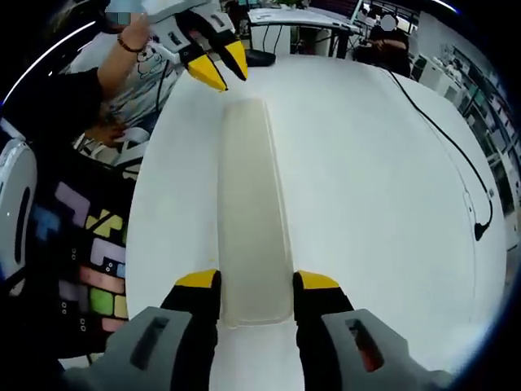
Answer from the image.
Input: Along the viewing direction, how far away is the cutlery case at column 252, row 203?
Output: 124 mm
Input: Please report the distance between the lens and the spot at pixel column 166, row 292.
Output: 133 mm
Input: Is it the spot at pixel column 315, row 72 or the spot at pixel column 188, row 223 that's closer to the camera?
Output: the spot at pixel column 188, row 223
